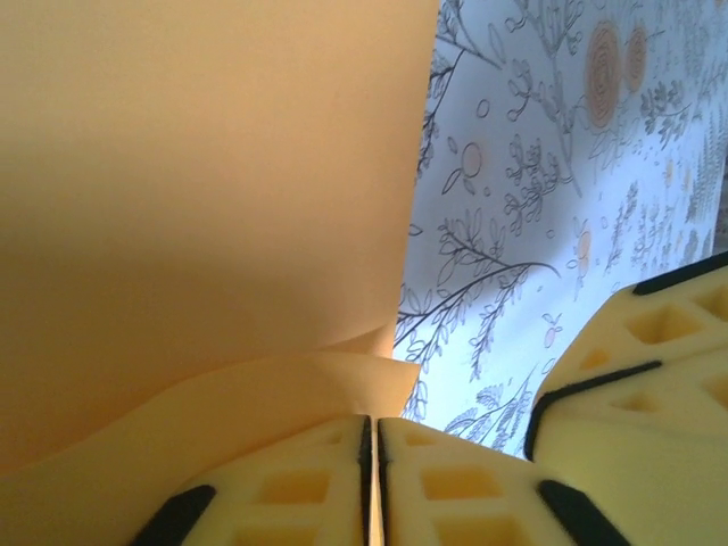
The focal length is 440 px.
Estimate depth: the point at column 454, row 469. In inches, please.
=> Approximately 2.7 inches.
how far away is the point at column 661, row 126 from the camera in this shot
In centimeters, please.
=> Approximately 24.2 centimeters.
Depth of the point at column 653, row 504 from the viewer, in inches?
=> Approximately 2.5 inches.
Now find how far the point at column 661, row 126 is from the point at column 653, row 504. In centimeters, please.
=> Approximately 24.3 centimeters.
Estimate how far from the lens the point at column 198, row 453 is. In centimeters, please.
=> Approximately 7.2 centimeters.
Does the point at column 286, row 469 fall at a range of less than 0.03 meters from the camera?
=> Nope.
